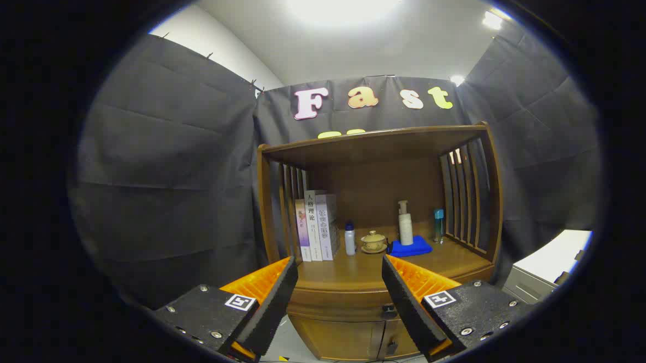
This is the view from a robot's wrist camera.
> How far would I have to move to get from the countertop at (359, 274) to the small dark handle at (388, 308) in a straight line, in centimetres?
about 13.9 cm
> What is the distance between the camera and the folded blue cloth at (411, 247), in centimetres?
about 49.3 cm
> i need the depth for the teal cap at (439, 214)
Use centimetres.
about 50.3 cm
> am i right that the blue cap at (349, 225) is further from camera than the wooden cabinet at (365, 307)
yes
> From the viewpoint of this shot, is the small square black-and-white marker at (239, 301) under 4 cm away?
no
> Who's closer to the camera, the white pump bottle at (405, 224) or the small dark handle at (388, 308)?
the small dark handle
